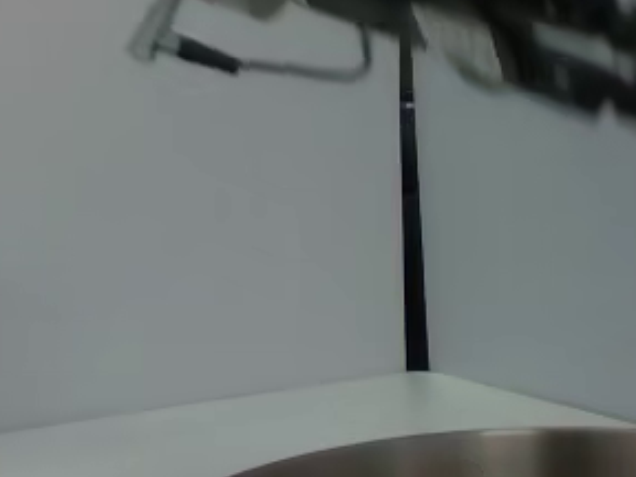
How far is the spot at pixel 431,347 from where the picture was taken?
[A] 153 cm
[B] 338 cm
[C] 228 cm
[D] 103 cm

D

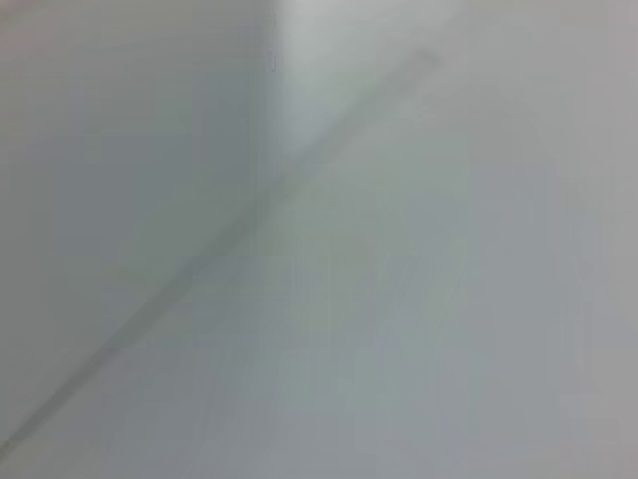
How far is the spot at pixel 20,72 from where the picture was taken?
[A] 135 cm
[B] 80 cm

B

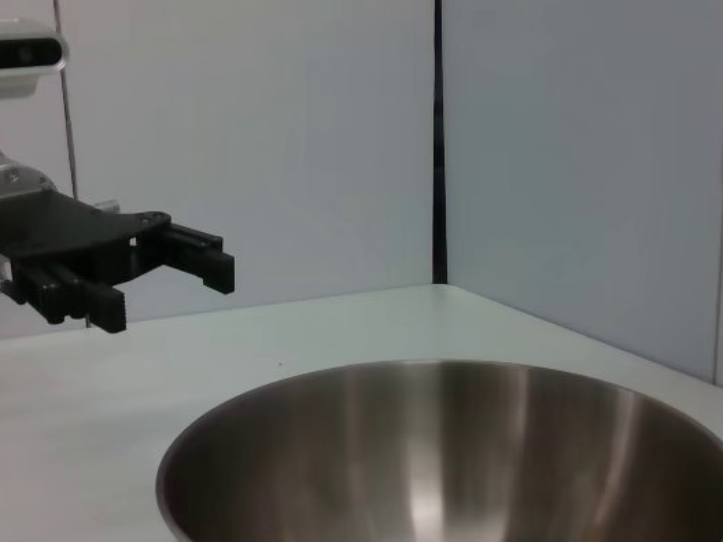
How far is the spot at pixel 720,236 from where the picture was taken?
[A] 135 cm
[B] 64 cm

B

